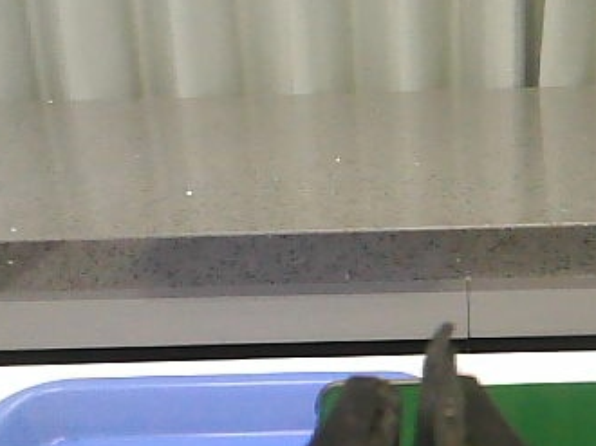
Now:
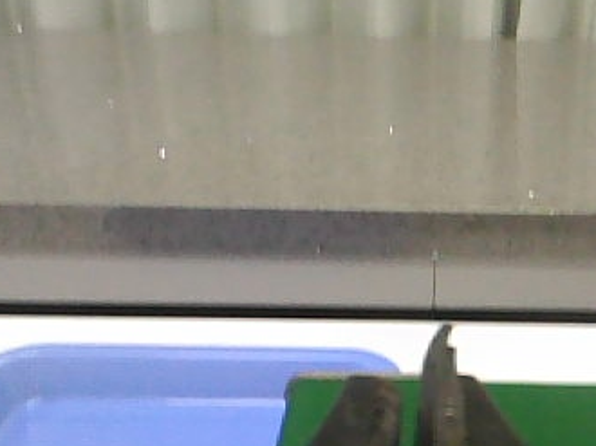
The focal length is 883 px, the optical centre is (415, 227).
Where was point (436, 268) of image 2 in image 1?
[469, 293]
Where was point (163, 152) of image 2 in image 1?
[190, 192]
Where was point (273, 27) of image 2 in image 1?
[297, 88]
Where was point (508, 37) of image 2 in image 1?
[530, 86]
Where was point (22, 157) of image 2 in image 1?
[49, 204]
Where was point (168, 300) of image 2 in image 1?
[196, 337]
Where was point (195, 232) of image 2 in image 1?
[222, 263]
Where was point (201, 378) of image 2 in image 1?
[230, 406]
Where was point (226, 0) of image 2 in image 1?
[250, 64]
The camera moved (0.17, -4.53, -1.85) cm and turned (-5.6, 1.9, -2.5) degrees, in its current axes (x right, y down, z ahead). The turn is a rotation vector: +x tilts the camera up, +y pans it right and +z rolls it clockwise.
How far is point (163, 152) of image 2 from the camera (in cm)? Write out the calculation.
In image 1: (190, 192)
Lens distortion: small
Without the rotation = (190, 192) rotated by (5.6, -1.9, 2.5) degrees = (160, 94)
Disparity in y = 94 - 152 = -58 px
Pixels from centre = 94 - 227 = -133 px
Depth = (focal length * move down - pixels from centre * move ahead) / disparity = (883 * (-4.53) - (-133) * (-1.85)) / (-58) = (-3999.99 - 246.05) / (-58) = -4246.04 / (-58) = 73.2 cm
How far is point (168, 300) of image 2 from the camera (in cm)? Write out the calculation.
In image 1: (196, 337)
Lens distortion: small
Without the rotation = (196, 337) rotated by (5.6, -1.9, 2.5) degrees = (164, 240)
Disparity in y = 240 - 300 = -60 px
Pixels from centre = 240 - 227 = 13 px
Depth = (focal length * move down - pixels from centre * move ahead) / disparity = (883 * (-4.53) - 13 * (-1.85)) / (-60) = (-3999.99 - (-24.05)) / (-60) = -3975.94 / (-60) = 66.3 cm
